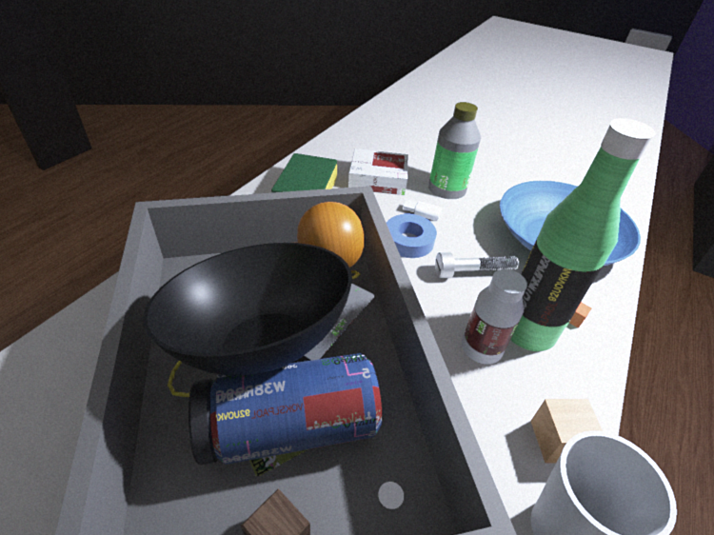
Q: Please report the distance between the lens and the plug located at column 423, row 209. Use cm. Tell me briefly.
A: The plug located at column 423, row 209 sits about 60 centimeters away.
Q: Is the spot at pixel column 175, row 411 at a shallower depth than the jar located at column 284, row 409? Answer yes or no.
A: no
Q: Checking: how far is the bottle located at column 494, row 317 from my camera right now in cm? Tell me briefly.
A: 40 centimeters.
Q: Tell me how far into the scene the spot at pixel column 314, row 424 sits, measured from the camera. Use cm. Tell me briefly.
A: Estimated at 33 centimeters.
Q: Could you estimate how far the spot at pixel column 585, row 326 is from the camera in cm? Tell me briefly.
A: It's about 49 centimeters away.
